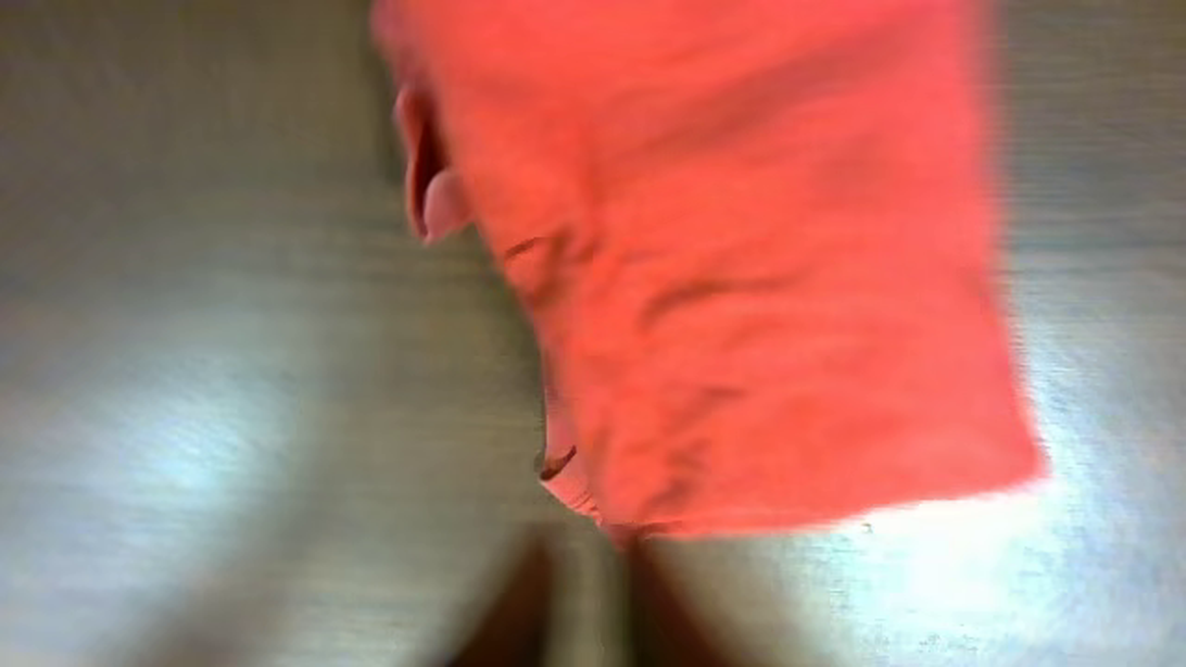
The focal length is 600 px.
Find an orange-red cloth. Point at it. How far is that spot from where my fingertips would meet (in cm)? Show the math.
Where the fingertips would meet: pixel (586, 552), depth ≈ 9.5 cm
Orange-red cloth: pixel (706, 156), depth ≈ 20.0 cm
Forward = object depth − fingertip depth = 20.0 − 9.5 = 10.5 cm
Right of the fingertips ≈ 4.0 cm
Down from the fingertips ≈ -9.3 cm
Total distance = √(forward² + right² + down²) = √(10.5² + 4.0² + (-9.3)²) = 14.6 cm
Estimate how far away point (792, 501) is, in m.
0.250
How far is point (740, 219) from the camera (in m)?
0.207
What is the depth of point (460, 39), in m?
0.187
